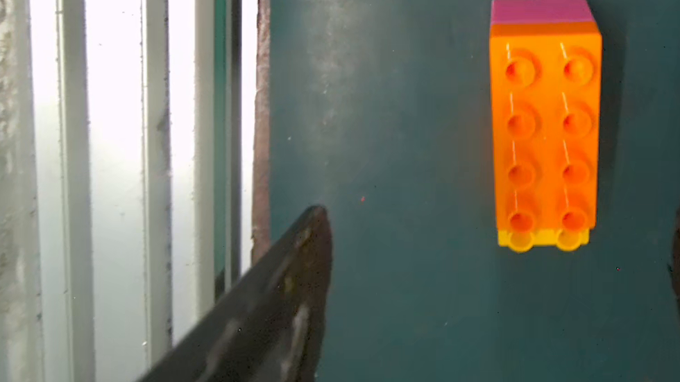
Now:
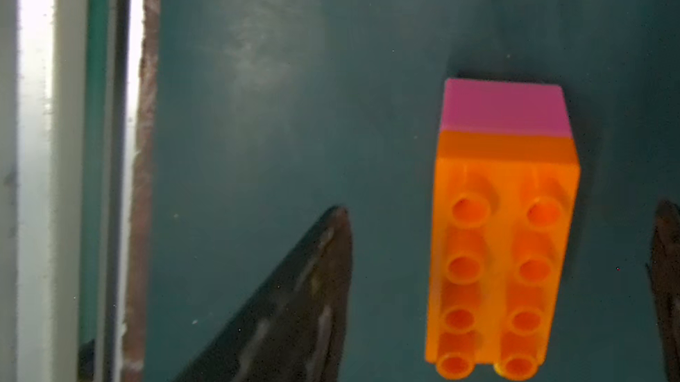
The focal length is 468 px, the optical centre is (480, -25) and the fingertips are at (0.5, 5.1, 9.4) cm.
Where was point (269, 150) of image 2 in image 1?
[359, 75]
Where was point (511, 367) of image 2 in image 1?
[568, 221]
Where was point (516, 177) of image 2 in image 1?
[553, 47]
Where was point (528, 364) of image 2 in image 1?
[582, 220]
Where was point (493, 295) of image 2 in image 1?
[545, 151]
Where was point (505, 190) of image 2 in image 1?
[546, 57]
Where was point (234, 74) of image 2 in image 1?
[328, 16]
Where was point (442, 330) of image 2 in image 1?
[507, 190]
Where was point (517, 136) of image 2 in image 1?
[552, 23]
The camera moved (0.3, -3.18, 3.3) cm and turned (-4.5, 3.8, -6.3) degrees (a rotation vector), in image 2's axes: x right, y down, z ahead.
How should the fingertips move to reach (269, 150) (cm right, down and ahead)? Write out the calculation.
In image 1: (359, 75)
Lens distortion: small
Corrected for the turn = (359, 75) rotated by (4.5, -3.8, 6.3) degrees = (319, 23)
Disparity in y = 23 - 150 = -127 px
Pixels from centre = 23 - (-25) = 48 px
Depth = (focal length * move down - pixels from centre * move ahead) / disparity = (468 * (-3.18) - 48 * 3.3) / (-127) = (-1488.24 - 158.4) / (-127) = -1646.64 / (-127) = 13.0 cm
Right of the camera: about -5.9 cm
Down from the camera: about 4.5 cm
Offset = (right, down, depth) - fingertips = (-5.9, 4.5, 13.0) - (0.5, 5.1, 9.4) = (-6.4, -0.6, 3.6) cm
Between the fingers? no
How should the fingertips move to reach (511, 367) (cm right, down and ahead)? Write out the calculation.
In image 1: (568, 221)
Lens distortion: small
Corrected for the turn = (568, 221) rotated by (4.5, -3.8, 6.3) degrees = (509, 180)
Disparity in y = 180 - 367 = -187 px
Pixels from centre = 180 - (-25) = 205 px
Depth = (focal length * move down - pixels from centre * move ahead) / disparity = (468 * (-3.18) - 205 * 3.3) / (-187) = (-1488.24 - 676.5) / (-187) = -2164.74 / (-187) = 11.6 cm
Right of the camera: about 0.8 cm
Down from the camera: about 9.1 cm
Offset = (right, down, depth) - fingertips = (0.8, 9.1, 11.6) - (0.5, 5.1, 9.4) = (0.3, 4.0, 2.2) cm
Between the fingers? no
